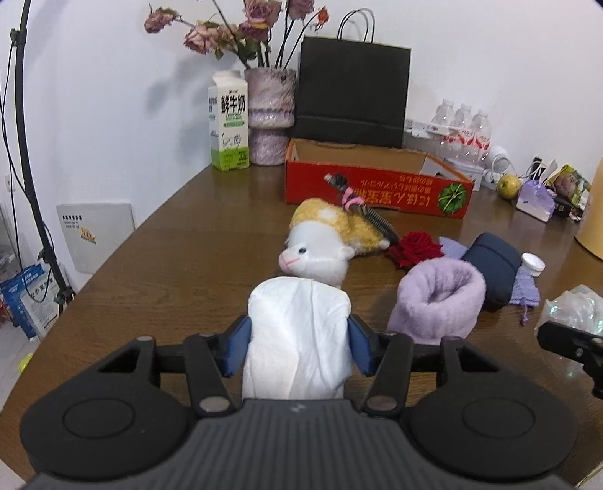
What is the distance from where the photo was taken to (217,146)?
0.60 metres

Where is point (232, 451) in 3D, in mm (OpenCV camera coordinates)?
(-13, 39, 43)

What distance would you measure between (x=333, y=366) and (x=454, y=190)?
42.1 cm

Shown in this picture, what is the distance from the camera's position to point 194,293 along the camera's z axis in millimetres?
256

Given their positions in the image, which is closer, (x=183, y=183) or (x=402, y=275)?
(x=402, y=275)

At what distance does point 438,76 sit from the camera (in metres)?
0.63

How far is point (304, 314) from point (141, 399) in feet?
0.31

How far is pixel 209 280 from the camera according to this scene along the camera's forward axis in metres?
0.28

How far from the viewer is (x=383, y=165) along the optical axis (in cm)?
63.4

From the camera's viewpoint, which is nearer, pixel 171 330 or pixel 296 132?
pixel 171 330

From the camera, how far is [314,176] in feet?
1.40

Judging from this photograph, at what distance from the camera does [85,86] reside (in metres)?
0.64

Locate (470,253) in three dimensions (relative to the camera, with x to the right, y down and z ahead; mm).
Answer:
(189, 9, 280)

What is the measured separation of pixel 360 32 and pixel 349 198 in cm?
59.0

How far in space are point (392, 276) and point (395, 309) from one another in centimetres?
8.1

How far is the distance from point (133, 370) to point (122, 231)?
1014 mm

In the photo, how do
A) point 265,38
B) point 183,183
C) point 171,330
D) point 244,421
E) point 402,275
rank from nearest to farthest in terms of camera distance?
point 244,421
point 171,330
point 402,275
point 265,38
point 183,183

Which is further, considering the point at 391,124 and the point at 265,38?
the point at 391,124

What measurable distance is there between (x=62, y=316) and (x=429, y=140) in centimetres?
76.9

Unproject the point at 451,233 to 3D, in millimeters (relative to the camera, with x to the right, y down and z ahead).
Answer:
(234, -19, 402)

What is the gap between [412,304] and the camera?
18.6 cm

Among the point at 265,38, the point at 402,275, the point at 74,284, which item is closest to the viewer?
the point at 402,275

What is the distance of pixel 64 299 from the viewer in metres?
0.58
